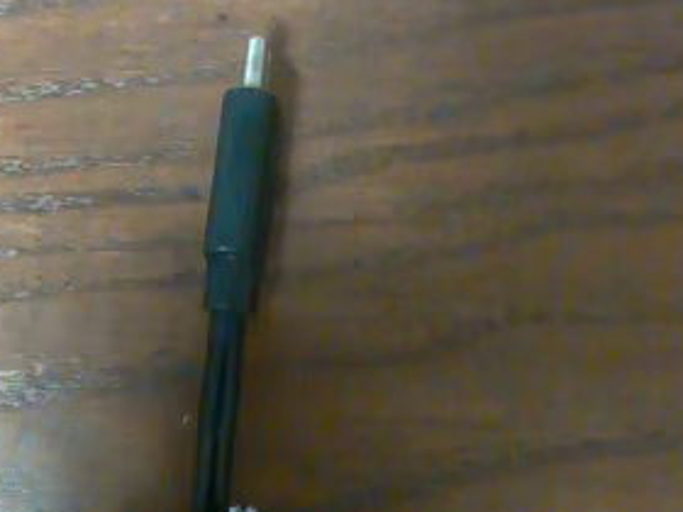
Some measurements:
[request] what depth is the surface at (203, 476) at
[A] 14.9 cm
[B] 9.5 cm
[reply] B
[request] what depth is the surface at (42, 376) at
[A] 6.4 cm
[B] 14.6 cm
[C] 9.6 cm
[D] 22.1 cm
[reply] C
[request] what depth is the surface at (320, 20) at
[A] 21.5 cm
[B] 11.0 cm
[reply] B
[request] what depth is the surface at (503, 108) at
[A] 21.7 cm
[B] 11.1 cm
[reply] B
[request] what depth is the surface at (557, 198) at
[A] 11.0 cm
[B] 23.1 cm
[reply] A
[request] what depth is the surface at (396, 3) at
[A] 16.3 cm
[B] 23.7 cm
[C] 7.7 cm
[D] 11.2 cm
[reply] D
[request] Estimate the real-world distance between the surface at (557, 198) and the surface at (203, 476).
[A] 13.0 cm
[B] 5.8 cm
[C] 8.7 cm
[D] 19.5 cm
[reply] B
